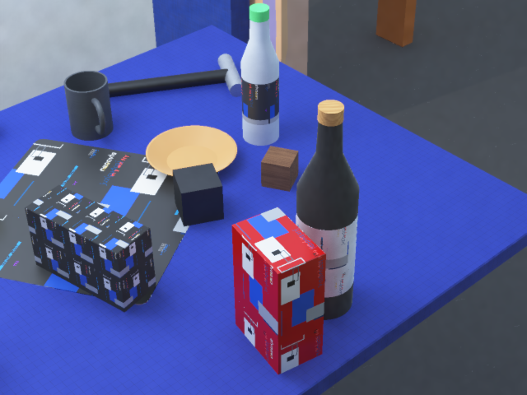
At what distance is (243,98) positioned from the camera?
154.4 centimetres

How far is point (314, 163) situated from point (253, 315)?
204 millimetres

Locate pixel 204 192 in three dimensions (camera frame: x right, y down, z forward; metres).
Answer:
(-0.084, -0.006, 1.385)

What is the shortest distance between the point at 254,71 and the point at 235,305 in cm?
42.7

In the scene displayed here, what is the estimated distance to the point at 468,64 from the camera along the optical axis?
3.329 meters

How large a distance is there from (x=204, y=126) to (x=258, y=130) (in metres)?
0.091

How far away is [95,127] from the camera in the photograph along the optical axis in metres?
1.580

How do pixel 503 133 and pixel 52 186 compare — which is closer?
pixel 52 186

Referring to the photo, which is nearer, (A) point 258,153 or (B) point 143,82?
(A) point 258,153

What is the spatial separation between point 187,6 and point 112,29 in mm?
810

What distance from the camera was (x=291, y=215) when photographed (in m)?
1.432

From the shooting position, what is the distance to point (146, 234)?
1247 millimetres

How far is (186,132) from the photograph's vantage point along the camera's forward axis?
157.9cm

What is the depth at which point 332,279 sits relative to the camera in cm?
121.5

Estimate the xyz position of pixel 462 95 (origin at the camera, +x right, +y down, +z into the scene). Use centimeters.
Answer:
(65.0, -33.2, 316.6)

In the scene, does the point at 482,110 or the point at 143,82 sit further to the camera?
the point at 482,110

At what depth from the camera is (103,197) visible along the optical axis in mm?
1468
